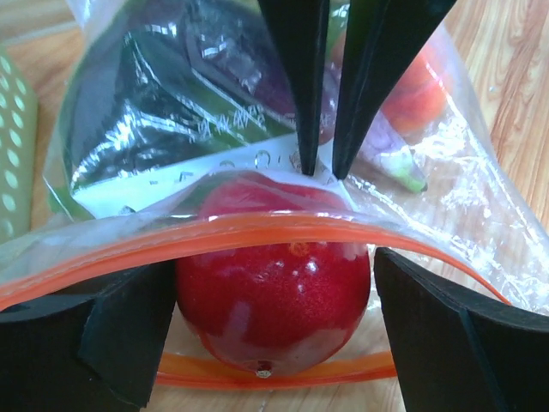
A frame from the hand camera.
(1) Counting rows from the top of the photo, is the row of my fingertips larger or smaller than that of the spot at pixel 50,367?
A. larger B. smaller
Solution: B
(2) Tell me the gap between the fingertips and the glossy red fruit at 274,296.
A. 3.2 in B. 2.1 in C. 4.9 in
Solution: B
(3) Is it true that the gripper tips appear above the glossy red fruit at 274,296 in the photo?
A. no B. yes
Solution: B
